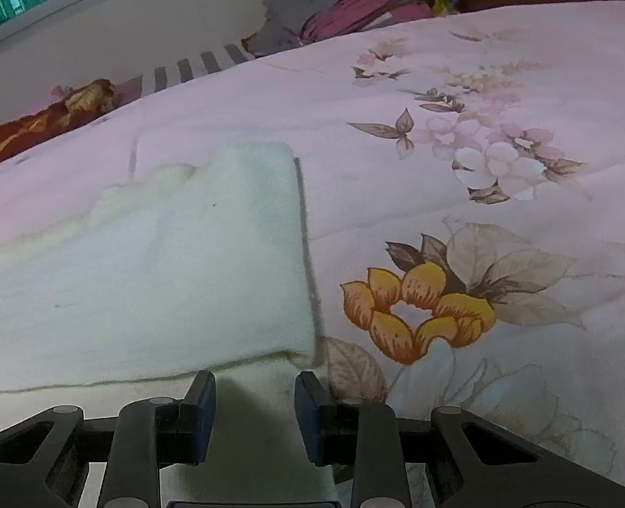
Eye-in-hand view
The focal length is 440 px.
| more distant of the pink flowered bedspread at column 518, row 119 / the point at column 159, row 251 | The pink flowered bedspread at column 518, row 119. |
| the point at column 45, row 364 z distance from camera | 18.0 centimeters. |
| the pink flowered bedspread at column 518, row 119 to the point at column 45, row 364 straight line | 33.8 centimeters. |
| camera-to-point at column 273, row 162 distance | 28.3 centimeters. |
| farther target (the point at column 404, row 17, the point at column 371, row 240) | The point at column 404, row 17. |
